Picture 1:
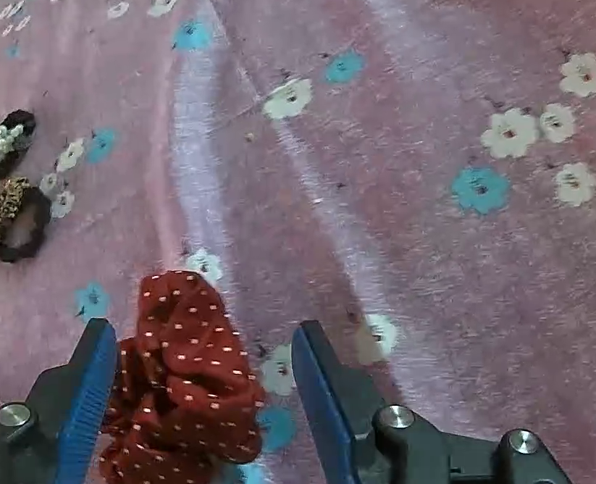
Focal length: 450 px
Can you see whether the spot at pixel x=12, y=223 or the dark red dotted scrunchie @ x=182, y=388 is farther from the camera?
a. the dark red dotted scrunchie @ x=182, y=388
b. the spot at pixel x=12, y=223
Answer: b.
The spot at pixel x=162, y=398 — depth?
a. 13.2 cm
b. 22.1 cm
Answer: a.
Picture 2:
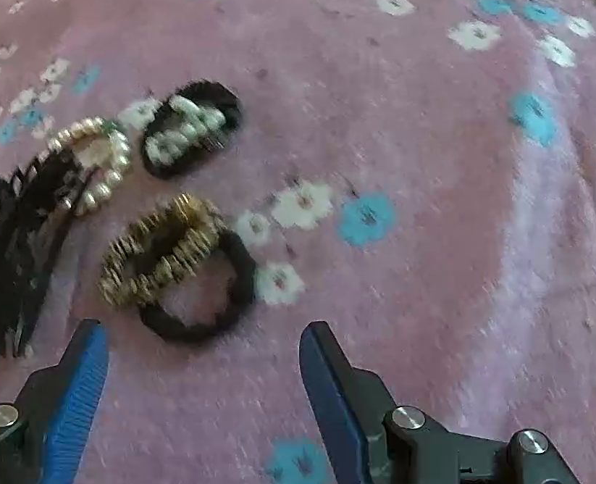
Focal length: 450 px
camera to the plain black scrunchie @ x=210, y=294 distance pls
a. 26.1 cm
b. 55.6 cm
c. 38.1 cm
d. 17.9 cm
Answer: d.
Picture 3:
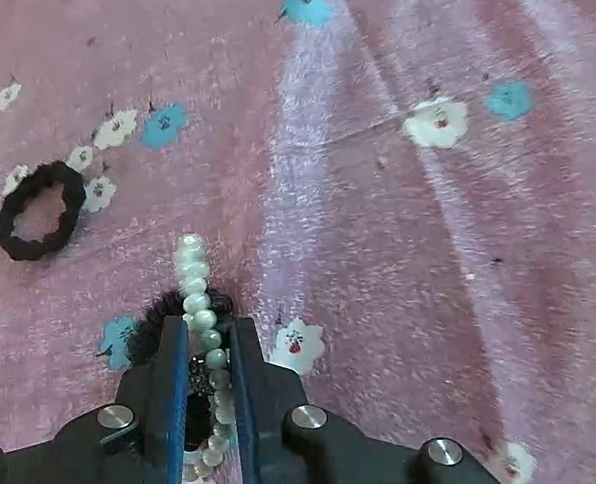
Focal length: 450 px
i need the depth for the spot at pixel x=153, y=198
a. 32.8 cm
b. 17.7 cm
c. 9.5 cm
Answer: b.
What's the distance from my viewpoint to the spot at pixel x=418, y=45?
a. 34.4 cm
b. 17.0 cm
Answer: b.
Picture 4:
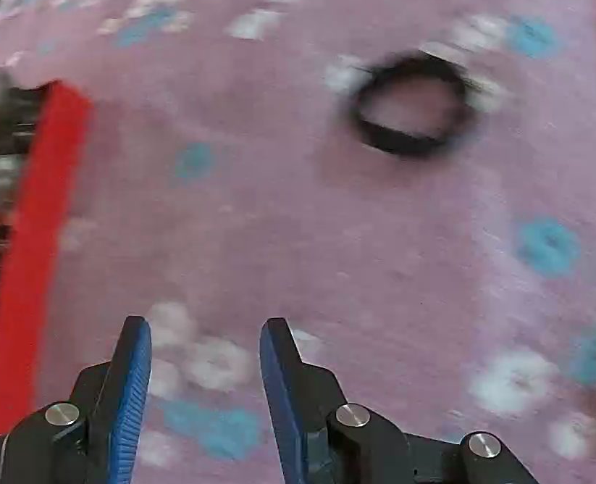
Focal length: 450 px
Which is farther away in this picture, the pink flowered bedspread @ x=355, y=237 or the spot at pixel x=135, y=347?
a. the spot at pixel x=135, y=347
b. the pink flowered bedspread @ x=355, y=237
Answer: b.
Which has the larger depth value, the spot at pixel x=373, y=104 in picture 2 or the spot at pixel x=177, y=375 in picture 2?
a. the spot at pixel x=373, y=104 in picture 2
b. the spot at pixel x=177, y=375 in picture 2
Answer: a.
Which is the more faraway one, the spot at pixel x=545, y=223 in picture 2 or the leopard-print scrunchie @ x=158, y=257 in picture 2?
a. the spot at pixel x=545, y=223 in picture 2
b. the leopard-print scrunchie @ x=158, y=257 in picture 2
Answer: b.
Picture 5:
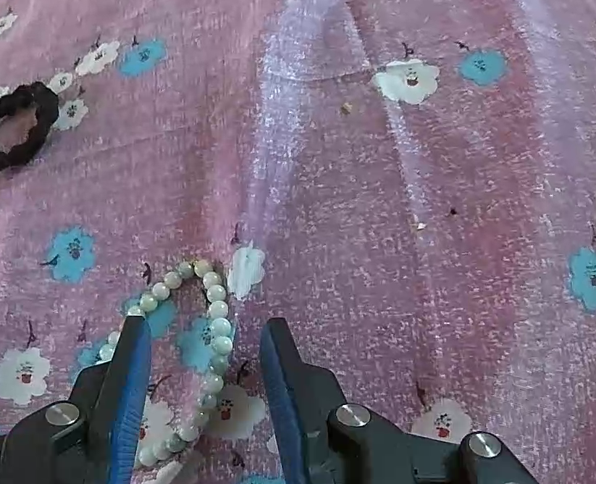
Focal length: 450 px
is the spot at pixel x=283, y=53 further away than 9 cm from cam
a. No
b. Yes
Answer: b.
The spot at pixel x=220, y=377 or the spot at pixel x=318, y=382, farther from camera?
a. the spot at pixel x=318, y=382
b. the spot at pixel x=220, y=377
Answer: b.
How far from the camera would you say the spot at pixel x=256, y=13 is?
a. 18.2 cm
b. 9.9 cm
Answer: a.
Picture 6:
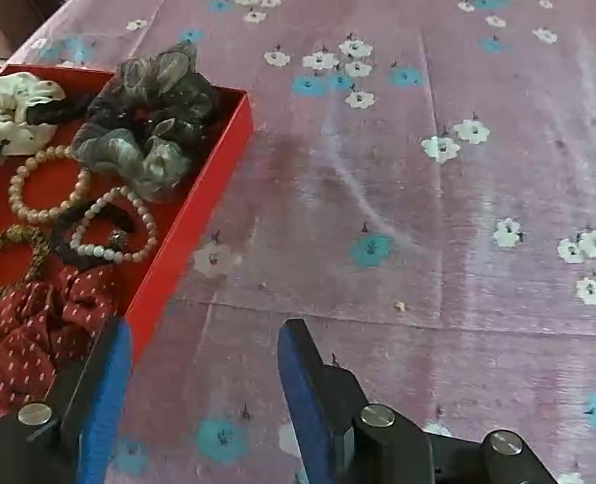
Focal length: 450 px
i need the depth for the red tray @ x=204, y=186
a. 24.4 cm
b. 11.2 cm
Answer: a.
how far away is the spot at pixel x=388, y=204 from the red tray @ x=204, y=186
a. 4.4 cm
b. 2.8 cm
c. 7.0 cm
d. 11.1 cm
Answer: d.
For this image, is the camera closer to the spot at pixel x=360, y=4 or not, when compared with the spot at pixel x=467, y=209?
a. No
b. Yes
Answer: a.
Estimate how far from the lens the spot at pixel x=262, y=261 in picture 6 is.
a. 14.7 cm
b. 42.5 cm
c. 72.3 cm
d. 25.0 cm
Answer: d.
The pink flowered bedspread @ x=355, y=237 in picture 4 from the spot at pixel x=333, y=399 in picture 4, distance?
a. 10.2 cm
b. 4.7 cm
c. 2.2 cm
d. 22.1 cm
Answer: a.
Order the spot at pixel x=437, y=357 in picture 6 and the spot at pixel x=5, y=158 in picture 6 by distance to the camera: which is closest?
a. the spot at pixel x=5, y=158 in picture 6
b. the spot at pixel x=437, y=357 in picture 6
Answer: b.
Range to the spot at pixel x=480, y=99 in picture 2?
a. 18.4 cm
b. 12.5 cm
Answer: a.
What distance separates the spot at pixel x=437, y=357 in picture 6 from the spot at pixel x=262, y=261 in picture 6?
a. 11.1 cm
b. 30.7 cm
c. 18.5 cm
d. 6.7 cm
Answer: a.
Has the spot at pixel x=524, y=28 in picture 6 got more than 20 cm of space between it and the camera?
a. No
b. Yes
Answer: b.
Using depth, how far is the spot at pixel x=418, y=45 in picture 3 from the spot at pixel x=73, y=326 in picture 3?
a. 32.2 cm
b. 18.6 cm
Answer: b.
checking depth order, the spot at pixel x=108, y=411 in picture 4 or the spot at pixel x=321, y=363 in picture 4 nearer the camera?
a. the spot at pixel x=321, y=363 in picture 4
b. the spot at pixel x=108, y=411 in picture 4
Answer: b.
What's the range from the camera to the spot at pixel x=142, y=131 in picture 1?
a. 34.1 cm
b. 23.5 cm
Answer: b.
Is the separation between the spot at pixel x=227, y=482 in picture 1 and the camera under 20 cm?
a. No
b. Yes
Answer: b.
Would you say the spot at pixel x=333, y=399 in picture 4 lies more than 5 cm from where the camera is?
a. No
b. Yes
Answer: b.
